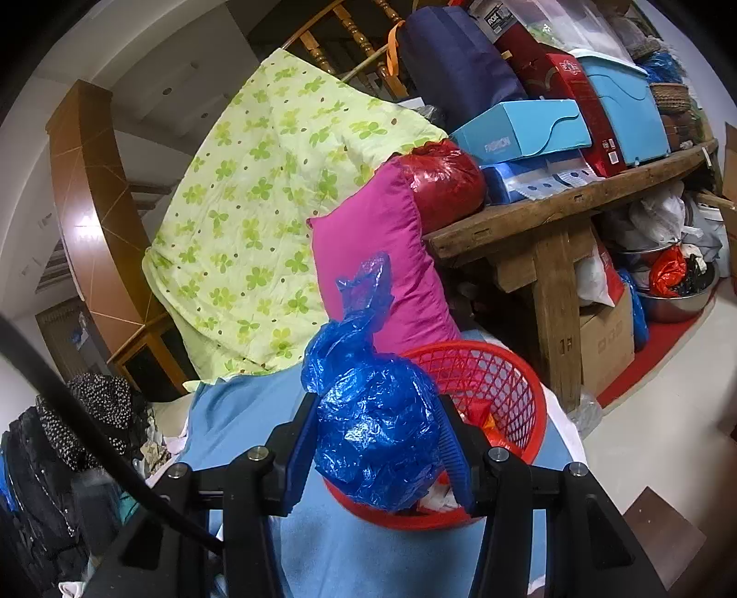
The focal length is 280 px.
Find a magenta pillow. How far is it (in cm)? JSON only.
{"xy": [380, 219], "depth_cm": 35.0}
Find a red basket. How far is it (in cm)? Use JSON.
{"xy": [466, 370], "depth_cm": 35.0}
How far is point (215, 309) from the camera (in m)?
1.12
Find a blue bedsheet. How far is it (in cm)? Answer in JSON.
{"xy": [334, 555], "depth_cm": 27.2}
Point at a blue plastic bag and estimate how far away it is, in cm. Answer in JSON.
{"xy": [377, 451], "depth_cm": 9.9}
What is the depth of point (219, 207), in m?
1.06
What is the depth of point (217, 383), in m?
0.86
